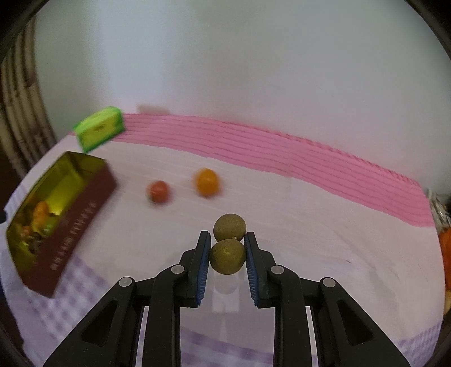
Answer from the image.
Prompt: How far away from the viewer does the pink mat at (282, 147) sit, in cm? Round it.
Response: 33 centimetres.

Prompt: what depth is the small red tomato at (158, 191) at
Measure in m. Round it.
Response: 0.22 metres.

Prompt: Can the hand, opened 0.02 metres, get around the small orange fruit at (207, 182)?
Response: No.

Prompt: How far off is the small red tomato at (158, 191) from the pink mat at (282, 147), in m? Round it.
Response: 0.25 metres.

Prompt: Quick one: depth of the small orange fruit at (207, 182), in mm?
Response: 225 millimetres.

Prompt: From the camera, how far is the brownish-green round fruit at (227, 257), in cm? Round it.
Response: 10 centimetres.

